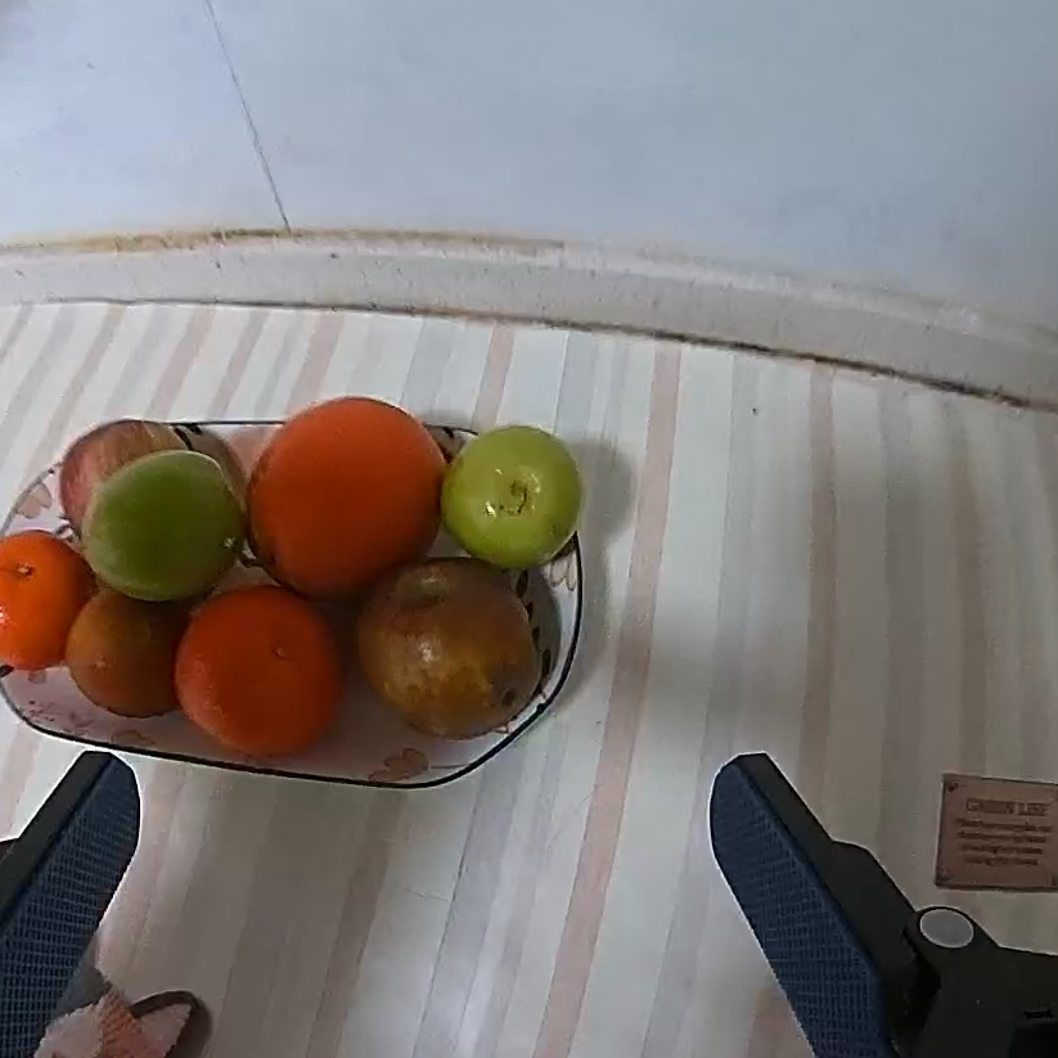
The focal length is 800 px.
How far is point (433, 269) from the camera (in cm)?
38.4
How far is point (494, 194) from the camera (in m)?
0.346
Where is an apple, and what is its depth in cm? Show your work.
Location: (508, 493)
Edge pixels: (493, 563), (530, 427)
Span in pixels = √((530 - 493)² + (563 - 427)²) = 141 px
Real span ≈ 5.0 cm
Distance = focal length × real span / span in pixels = 800 × 5.0 / 141 = 28.4 cm
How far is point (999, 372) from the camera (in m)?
0.332
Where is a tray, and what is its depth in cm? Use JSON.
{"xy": [365, 748], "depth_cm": 29.3}
